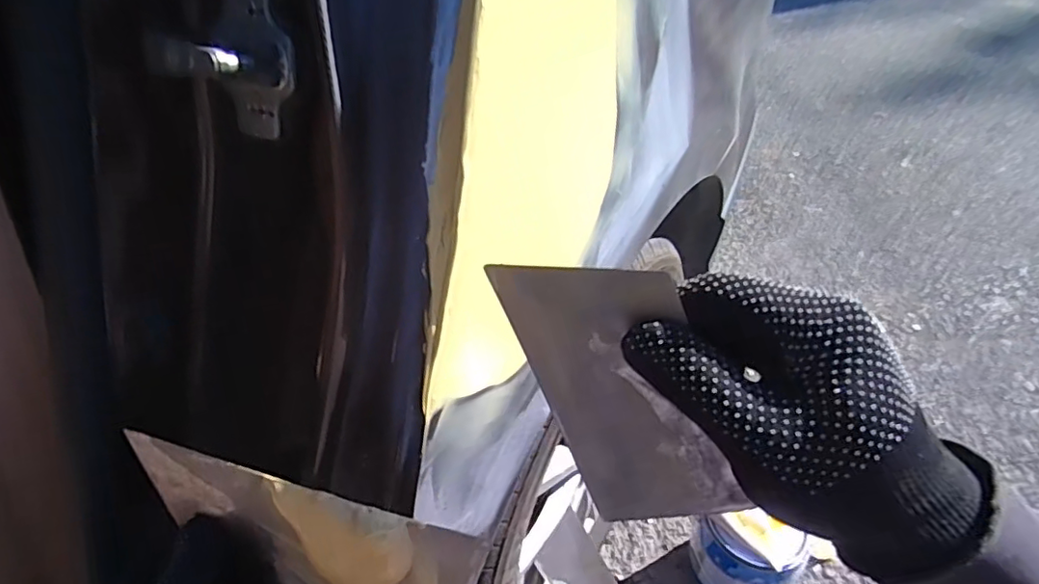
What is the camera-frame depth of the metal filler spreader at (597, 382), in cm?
25.0
